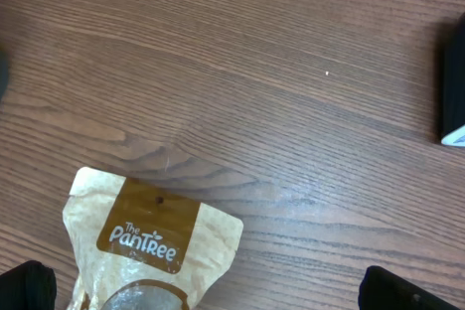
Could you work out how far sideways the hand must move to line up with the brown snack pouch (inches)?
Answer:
left: 1.5in
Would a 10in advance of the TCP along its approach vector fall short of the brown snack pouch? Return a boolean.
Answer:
false
